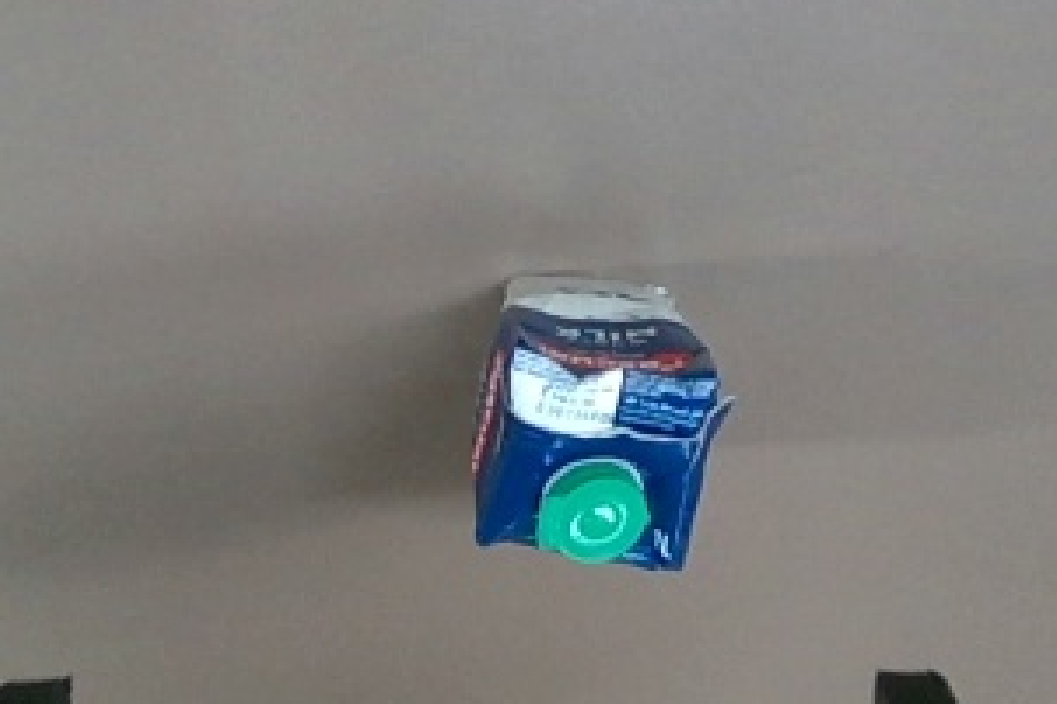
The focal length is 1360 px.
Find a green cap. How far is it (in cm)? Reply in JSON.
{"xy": [593, 506], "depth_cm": 41.2}
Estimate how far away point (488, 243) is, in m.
0.614
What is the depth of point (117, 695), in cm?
64.5
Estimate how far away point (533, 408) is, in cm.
41.2
